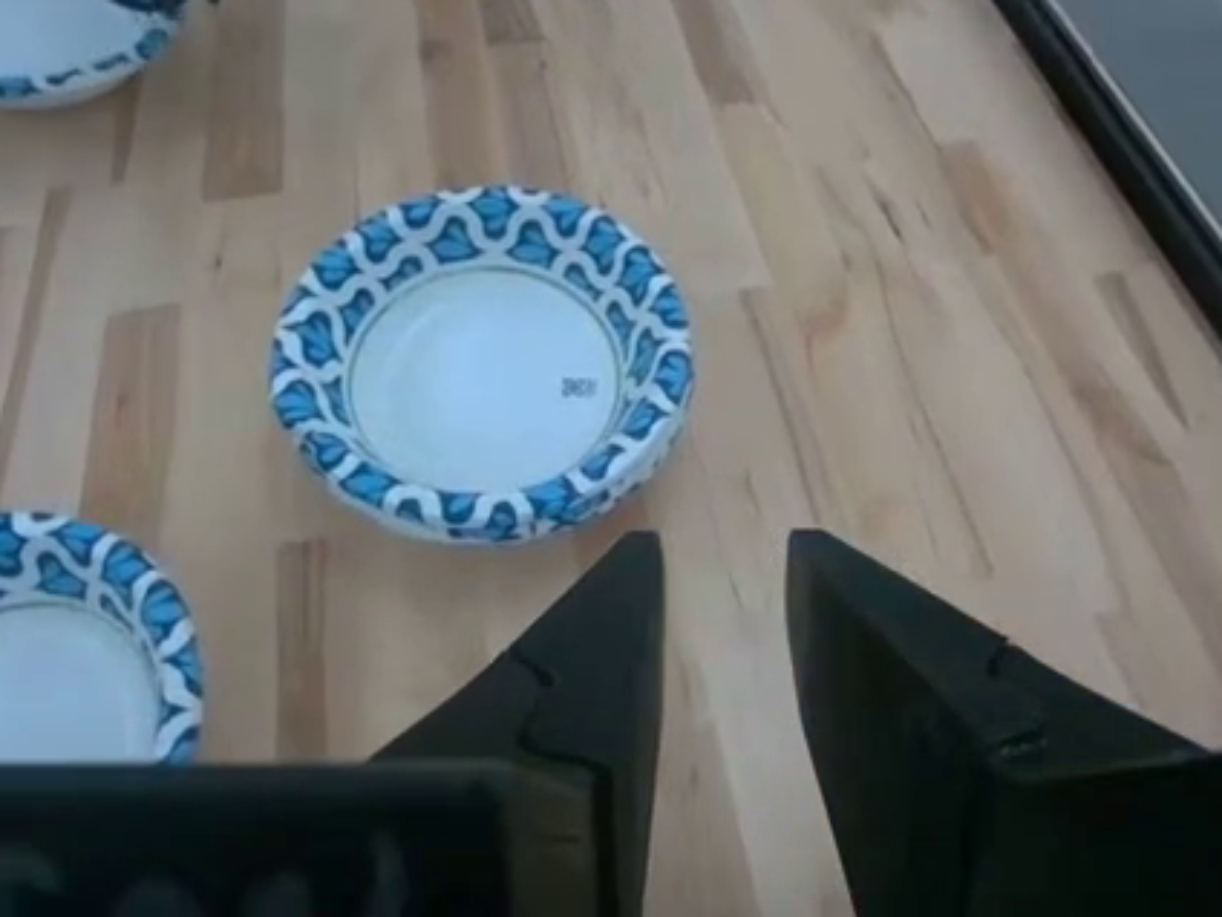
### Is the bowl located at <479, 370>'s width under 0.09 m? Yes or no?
No.

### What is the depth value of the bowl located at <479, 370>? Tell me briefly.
Close to 0.456 m.

